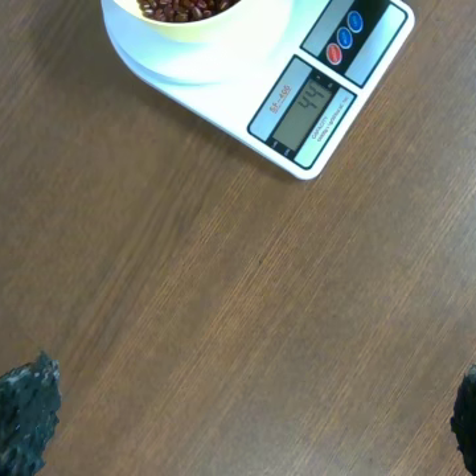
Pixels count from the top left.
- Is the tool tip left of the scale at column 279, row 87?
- yes
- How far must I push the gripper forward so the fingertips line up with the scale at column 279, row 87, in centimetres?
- Approx. 26.0 centimetres.
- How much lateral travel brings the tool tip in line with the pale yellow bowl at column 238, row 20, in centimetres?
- Close to 1.7 centimetres to the left.
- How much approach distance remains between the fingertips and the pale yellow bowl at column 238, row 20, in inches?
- 10.0 inches or so.
